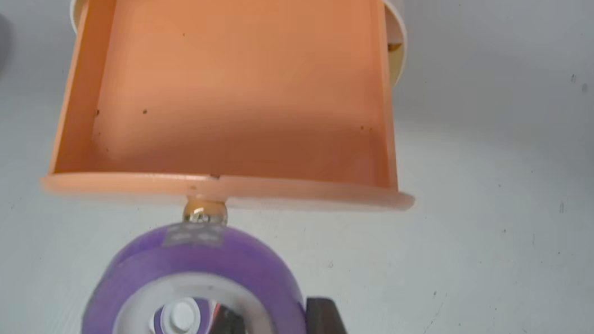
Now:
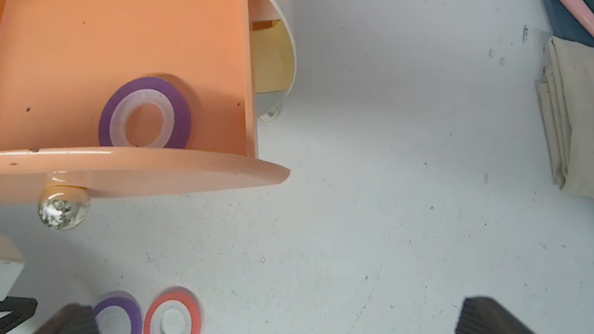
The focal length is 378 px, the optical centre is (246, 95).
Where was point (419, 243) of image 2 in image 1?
[491, 264]
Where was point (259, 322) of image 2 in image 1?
hidden
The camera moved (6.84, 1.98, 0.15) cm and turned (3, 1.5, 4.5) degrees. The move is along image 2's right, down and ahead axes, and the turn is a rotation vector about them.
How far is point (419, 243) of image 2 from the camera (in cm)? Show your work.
Match in image 1: (491, 264)
Lens distortion: small, but non-square pixels can throw off triangulation
Depth ≈ 34.0 cm
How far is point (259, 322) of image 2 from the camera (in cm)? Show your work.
Match in image 1: hidden, so can't triangulate
Depth ≈ 33.2 cm
